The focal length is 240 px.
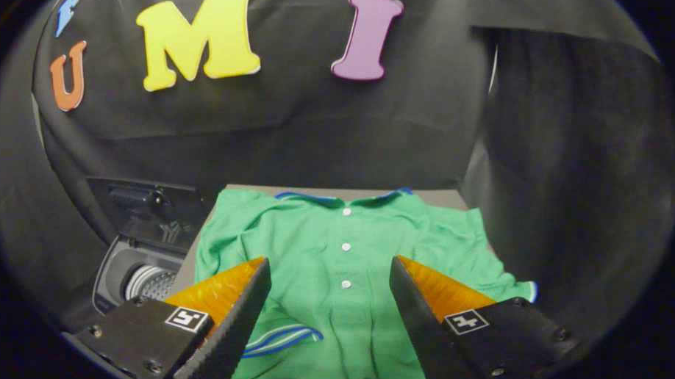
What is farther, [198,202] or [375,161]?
[375,161]

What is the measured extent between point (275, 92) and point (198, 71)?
22.9cm

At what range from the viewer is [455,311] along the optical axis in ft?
0.267

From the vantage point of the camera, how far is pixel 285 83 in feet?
1.812

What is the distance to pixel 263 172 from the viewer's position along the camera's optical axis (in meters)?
0.742

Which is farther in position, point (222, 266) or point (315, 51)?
point (315, 51)

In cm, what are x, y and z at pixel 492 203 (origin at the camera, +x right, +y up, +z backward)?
(41.9, -5.1, -55.8)

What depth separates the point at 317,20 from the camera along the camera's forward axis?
1.439 ft

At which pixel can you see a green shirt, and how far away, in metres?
[345, 283], 0.206 metres

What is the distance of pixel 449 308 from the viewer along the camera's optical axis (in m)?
0.084

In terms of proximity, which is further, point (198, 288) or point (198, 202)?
point (198, 202)

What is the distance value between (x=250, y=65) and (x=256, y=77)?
4.2 centimetres

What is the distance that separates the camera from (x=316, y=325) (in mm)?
168

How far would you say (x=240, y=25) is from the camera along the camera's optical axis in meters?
0.415

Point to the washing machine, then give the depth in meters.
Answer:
(143, 261), 0.471 meters

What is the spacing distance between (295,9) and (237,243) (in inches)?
22.87

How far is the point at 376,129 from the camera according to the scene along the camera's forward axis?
655 millimetres

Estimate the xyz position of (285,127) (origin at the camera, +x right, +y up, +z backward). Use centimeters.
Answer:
(-14.6, 19.9, -64.5)

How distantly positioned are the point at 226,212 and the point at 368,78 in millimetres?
504
